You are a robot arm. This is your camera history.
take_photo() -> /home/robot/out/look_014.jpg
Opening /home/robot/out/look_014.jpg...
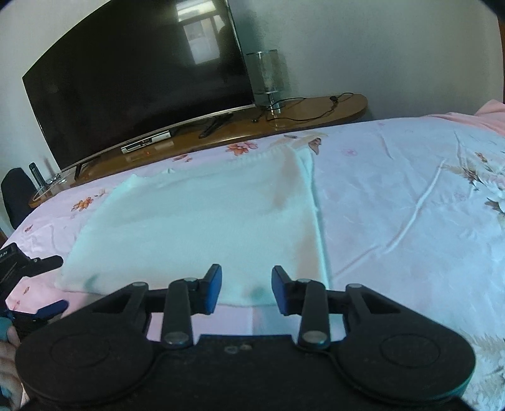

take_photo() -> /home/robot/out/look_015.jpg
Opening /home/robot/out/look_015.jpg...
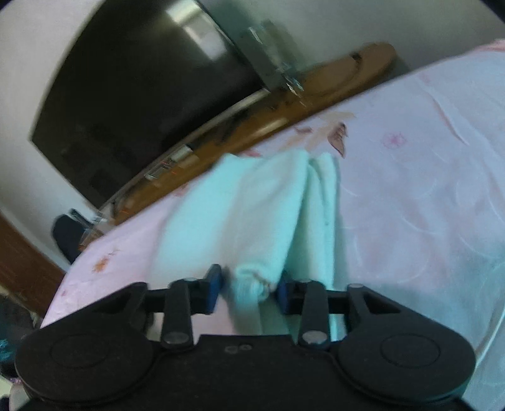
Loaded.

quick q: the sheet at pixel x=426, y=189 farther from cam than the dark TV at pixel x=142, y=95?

no

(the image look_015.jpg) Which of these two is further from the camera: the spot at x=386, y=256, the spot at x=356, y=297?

the spot at x=386, y=256

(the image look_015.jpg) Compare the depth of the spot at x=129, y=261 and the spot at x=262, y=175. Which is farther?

the spot at x=129, y=261

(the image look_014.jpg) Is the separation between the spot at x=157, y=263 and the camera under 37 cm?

yes

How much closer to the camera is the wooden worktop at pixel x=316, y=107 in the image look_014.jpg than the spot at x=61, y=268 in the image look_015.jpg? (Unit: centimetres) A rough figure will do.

160 cm

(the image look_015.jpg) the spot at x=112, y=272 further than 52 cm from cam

no

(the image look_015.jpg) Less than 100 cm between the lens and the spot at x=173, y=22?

yes

